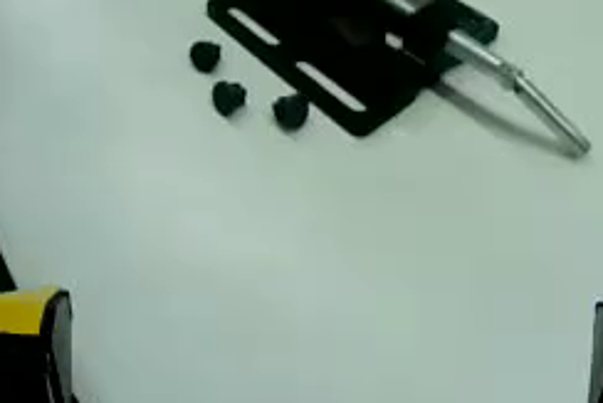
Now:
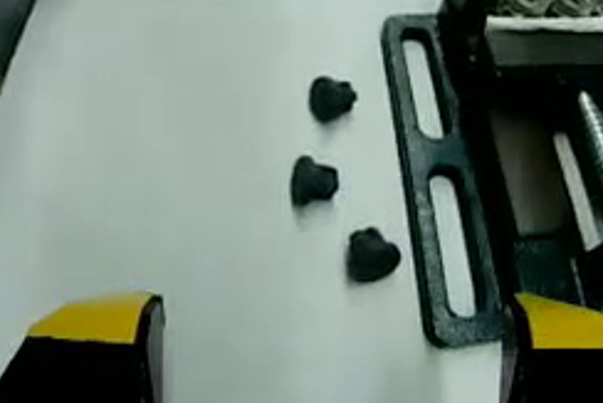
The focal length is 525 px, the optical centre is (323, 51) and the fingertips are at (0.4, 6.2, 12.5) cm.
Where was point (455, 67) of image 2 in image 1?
out of view
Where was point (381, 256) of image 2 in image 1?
[293, 103]
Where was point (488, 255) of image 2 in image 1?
[351, 77]
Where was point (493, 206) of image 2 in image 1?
[336, 48]
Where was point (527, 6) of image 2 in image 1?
out of view
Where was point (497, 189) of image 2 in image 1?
[333, 36]
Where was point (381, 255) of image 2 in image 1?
[293, 102]
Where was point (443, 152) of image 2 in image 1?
[286, 49]
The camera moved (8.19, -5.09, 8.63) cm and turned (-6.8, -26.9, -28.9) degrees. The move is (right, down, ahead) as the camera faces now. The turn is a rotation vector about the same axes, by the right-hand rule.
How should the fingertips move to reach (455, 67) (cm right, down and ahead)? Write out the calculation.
Match in image 1: out of view, so can't triangulate
Depth ~ 21.7 cm
Right of the camera = (x - centre x) * depth / focal length = (455 - 323) * 21.7 / 525 = 5.5 cm
Down from the camera = (y - centre y) * depth / focal length = (67 - 51) * 21.7 / 525 = 0.7 cm
From the fingertips = (right, down, depth) - fingertips = (5.5, 0.7, 21.7) - (0.4, 6.2, 12.5) = (5.1, -5.5, 9.2) cm
Between the fingers? no
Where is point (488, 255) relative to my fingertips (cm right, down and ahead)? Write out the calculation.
Match in image 1: (351, 77)
Lens distortion: too large to triangulate
Depth ~ 16.9 cm
Right of the camera ~ 5.8 cm
Down from the camera ~ 7.2 cm
From the fingertips = (right, down, depth) - fingertips = (5.8, 7.2, 16.9) - (0.4, 6.2, 12.5) = (5.4, 1.0, 4.4) cm
Between the fingers? no
